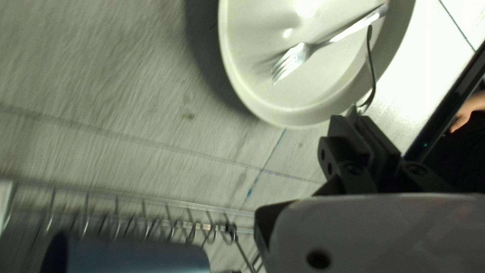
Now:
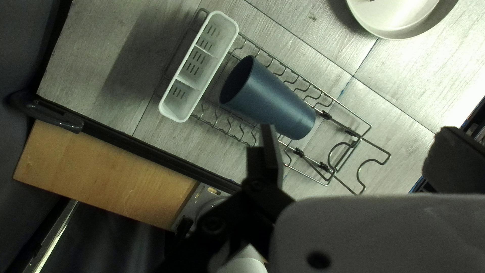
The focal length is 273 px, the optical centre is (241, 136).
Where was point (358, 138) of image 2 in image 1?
hidden
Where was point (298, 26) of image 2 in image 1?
[165, 132]
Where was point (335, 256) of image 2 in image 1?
on the gripper
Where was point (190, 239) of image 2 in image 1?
on the gripper
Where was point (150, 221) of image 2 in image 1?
out of view
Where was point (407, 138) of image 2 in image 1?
hidden
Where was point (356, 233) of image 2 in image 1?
on the gripper
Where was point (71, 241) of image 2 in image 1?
out of view
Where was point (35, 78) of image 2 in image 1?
out of view
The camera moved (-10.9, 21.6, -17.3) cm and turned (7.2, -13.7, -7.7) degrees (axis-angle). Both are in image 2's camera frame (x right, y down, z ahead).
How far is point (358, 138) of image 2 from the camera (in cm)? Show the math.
Match in image 1: hidden, so can't triangulate
Estimated depth ≈ 56.6 cm
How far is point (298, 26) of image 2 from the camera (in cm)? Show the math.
Match in image 1: (165, 132)
Lens distortion: small
Without the rotation = (165, 132) rotated by (-7.2, 13.7, 7.7) degrees = (231, 160)
Shift in y = 160 - 26 = 134 px
Pixels from centre = 160 - 136 = 24 px
Depth = (focal length × move down - pixels from centre × move ahead) / shift = (273 × 21.6 - 24 × (-17.3)) / 134 = (5896.8 - (-415.2)) / 134 = 6312 / 134 = 47.1 cm
